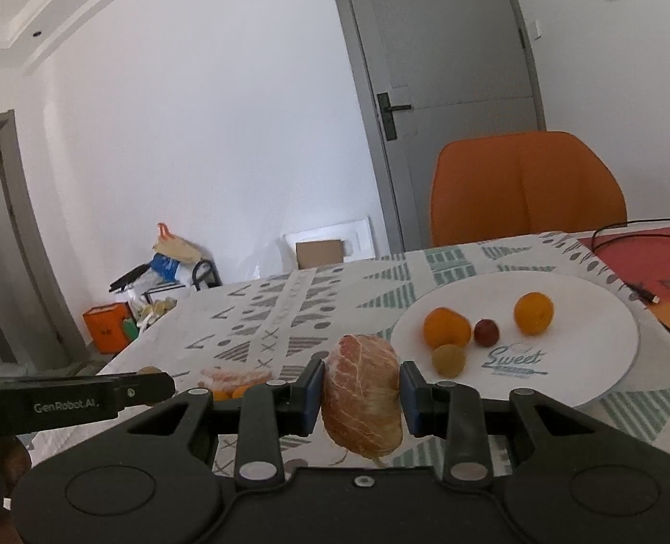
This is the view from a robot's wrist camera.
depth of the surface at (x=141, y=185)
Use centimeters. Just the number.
193
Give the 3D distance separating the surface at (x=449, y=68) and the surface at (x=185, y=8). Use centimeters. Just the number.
150
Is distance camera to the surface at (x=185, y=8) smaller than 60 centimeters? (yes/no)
no
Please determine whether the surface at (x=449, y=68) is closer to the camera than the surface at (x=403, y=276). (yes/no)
no
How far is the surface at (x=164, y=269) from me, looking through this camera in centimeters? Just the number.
184
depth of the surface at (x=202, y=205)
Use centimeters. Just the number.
192
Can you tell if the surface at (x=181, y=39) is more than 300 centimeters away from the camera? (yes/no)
no
